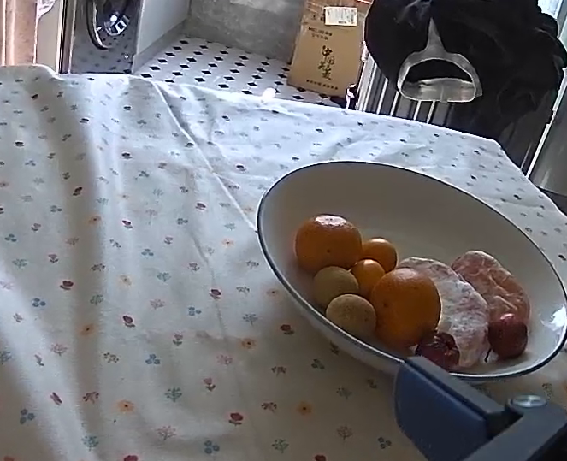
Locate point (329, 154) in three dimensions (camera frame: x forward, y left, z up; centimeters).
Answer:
(54.6, -4.0, 6.5)

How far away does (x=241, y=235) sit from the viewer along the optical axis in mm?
417

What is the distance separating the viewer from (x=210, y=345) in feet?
1.080

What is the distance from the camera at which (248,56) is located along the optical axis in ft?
9.197

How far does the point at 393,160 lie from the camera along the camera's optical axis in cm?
56.7

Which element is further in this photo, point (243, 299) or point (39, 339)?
point (243, 299)

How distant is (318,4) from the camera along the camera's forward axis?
8.087ft

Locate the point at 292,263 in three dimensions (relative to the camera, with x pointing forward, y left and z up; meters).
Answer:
(0.377, -0.005, -0.020)

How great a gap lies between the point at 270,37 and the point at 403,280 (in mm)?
2708

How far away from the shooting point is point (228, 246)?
0.403 m

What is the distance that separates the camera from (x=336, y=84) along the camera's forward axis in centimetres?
257.2

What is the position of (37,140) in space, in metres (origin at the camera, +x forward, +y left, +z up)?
(0.453, 0.185, 0.068)

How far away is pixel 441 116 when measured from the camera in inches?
54.46

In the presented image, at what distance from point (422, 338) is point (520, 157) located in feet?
3.952

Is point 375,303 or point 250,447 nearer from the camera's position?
point 250,447

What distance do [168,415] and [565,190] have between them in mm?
1339

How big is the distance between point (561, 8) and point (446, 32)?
515mm

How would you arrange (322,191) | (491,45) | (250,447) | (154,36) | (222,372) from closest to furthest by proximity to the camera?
(250,447)
(222,372)
(322,191)
(491,45)
(154,36)

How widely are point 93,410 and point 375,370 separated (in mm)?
153

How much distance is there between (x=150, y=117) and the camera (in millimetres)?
525

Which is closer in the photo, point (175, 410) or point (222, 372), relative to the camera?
point (175, 410)

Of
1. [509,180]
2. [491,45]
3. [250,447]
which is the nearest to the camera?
[250,447]

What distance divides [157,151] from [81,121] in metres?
0.064
